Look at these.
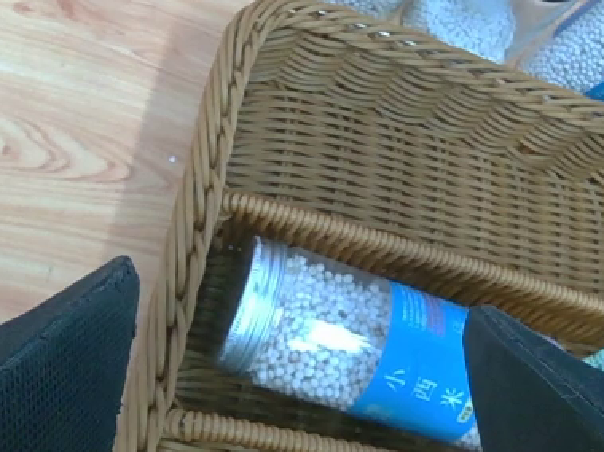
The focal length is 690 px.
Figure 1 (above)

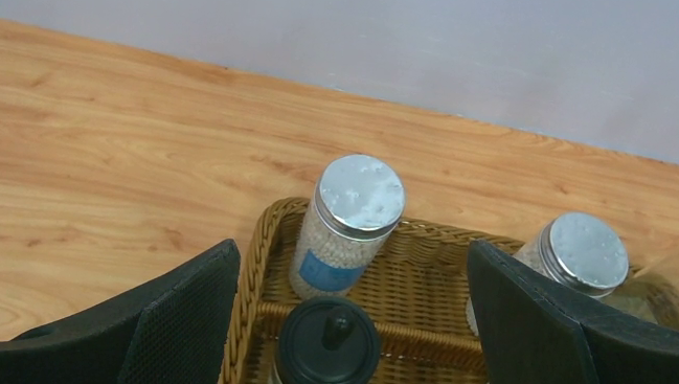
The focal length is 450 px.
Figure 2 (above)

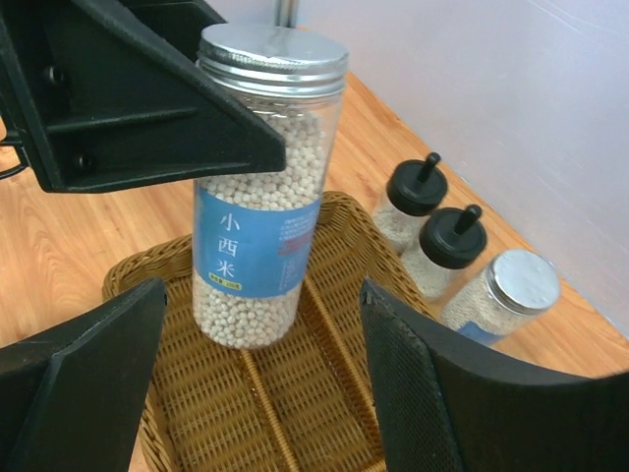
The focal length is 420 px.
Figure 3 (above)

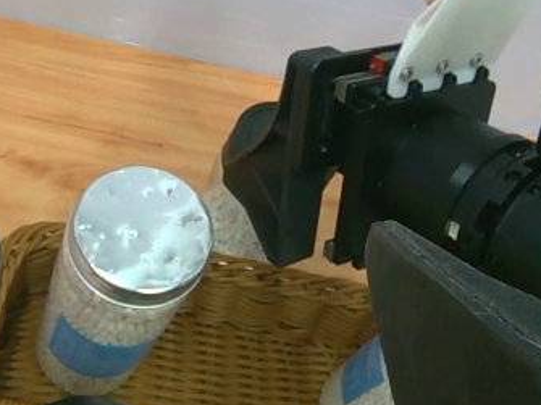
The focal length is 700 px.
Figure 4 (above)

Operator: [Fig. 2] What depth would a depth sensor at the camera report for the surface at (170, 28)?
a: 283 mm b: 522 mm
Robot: b
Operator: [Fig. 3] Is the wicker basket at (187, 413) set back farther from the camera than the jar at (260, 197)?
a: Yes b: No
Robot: a
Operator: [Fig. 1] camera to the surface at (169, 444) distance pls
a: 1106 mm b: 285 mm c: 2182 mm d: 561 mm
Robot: b
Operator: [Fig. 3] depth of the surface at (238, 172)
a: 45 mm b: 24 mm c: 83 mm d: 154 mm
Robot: d
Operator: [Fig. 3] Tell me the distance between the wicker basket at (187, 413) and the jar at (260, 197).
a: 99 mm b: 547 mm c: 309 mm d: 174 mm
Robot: c
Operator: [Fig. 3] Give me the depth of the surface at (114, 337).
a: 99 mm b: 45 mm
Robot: a
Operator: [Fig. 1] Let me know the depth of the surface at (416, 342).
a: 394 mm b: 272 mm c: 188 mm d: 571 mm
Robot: b
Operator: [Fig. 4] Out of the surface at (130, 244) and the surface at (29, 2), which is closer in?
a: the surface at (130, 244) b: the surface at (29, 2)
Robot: a
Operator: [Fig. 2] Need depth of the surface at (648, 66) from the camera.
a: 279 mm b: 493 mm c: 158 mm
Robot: b
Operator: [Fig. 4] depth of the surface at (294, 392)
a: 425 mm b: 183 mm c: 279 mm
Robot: a
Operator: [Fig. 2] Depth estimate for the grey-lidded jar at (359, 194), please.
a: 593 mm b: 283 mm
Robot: b
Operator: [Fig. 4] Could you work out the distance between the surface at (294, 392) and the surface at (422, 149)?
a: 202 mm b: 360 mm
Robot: a
